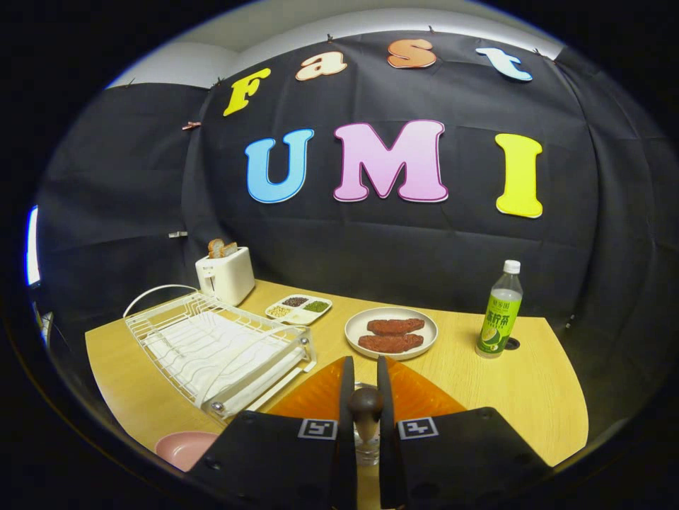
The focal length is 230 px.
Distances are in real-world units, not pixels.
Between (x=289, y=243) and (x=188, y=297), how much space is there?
401 millimetres

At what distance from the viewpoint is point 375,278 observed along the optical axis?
694 millimetres

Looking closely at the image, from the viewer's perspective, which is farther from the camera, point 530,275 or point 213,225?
point 213,225

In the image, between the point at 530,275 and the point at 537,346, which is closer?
the point at 537,346

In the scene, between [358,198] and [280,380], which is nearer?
[280,380]

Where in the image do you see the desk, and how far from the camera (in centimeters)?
[532, 382], 22.4 centimeters

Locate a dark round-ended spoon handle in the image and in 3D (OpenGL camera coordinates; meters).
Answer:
[366,405], at (0.009, -0.071, -0.076)

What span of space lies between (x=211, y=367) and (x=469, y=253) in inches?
27.63

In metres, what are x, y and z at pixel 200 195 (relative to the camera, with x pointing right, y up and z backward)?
(-0.688, 0.333, -0.950)

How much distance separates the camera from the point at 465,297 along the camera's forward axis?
0.60m

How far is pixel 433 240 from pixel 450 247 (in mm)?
56

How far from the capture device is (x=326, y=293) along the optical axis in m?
0.78

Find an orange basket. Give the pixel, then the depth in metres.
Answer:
(419, 396), 0.084 metres

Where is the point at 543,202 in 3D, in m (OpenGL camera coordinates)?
(0.585, 0.190, -0.462)

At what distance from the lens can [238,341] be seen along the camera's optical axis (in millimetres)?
436

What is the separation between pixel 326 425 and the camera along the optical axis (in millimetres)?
61

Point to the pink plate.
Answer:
[182,446]

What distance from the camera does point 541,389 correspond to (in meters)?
0.20

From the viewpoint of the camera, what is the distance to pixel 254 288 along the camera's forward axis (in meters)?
0.78

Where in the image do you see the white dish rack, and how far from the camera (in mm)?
[213,347], 406 mm

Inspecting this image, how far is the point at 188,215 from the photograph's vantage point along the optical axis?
0.99 m

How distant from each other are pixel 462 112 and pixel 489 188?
0.939 feet
